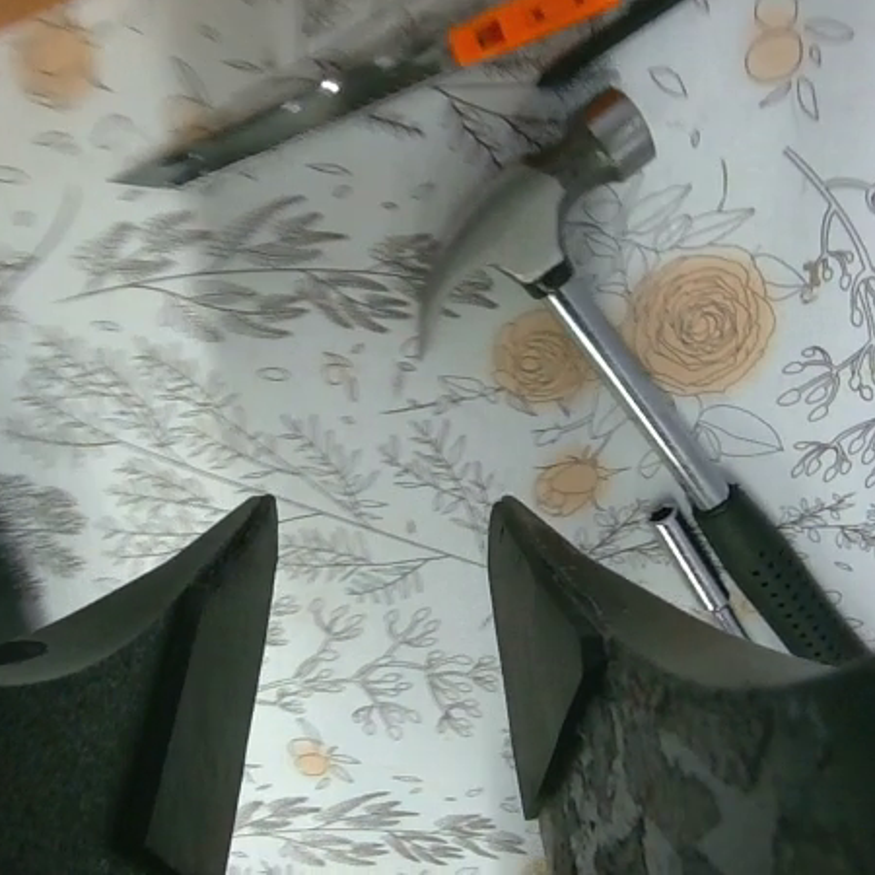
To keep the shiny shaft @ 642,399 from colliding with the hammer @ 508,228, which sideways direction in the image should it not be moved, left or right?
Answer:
left
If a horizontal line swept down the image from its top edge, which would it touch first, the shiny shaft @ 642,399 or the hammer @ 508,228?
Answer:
the hammer
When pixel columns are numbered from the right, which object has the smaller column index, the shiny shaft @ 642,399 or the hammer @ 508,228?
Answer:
the shiny shaft
